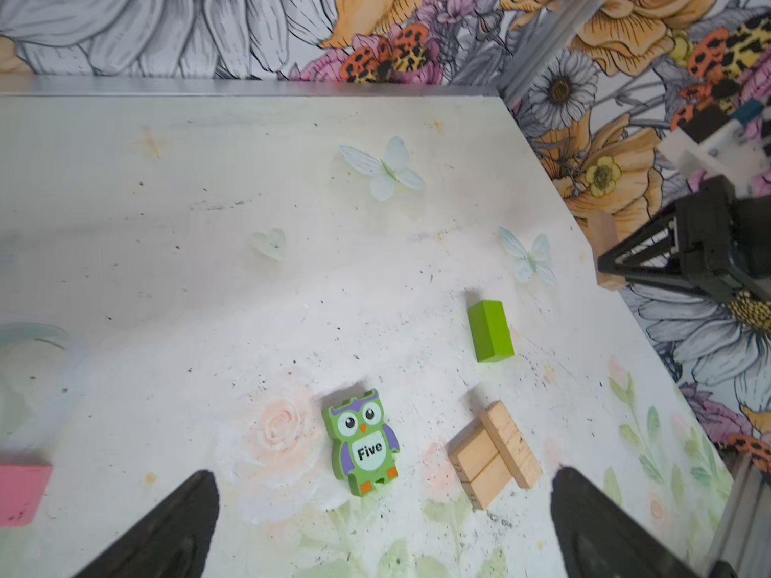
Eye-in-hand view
### Would the gripper have to move left or right to meet the pink bar?
left

### Closer to the TCP: the owl block seen at column 367, row 443 or the lime-green block seen at column 486, row 315?
owl block

### Would the gripper still be short of the pink bar after advancing 6 inches in the direction it points? Answer yes or no.
No

